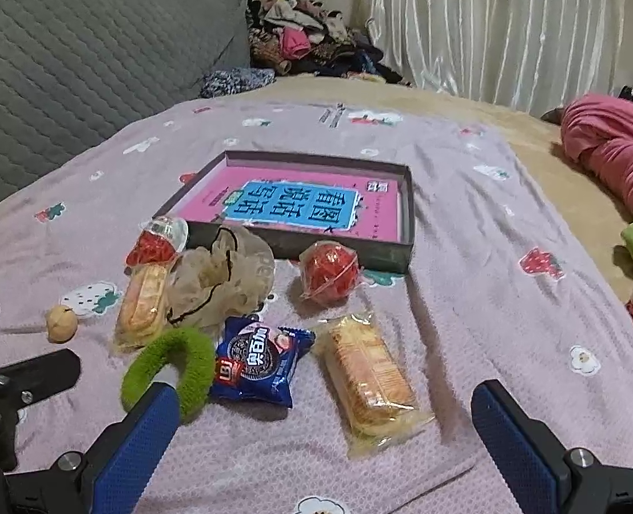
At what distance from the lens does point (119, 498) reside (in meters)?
0.060

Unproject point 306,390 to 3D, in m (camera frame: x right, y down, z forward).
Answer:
(-0.007, 0.092, 0.230)

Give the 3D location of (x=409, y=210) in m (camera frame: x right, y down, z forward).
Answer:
(0.117, -0.059, 0.432)

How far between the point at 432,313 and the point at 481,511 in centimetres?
17.3

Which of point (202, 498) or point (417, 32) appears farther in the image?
point (417, 32)

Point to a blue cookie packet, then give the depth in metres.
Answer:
[259, 360], 0.226 metres

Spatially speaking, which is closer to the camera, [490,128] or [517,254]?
[517,254]

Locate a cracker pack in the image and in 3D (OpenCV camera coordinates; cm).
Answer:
(371, 378), at (3.5, 7.7, 21.2)

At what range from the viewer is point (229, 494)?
16.3 centimetres

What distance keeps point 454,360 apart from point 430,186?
0.347 metres

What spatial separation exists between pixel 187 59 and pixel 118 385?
52.06 inches

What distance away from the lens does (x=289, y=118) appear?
0.821 m

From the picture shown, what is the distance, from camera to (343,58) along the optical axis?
1.799m

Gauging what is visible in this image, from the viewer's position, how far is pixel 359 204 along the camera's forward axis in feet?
1.565

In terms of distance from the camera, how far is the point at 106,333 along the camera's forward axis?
26.9 centimetres

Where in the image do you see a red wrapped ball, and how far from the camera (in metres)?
(329, 269), 0.286 metres

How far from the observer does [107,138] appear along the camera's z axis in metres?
0.836

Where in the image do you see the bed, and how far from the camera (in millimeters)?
(445, 483), 173 millimeters

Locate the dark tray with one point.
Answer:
(408, 226)

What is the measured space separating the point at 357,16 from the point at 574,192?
238.6 centimetres

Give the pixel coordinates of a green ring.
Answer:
(173, 366)

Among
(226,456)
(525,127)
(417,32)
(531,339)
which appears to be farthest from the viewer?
(417,32)

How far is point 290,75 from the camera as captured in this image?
1763mm
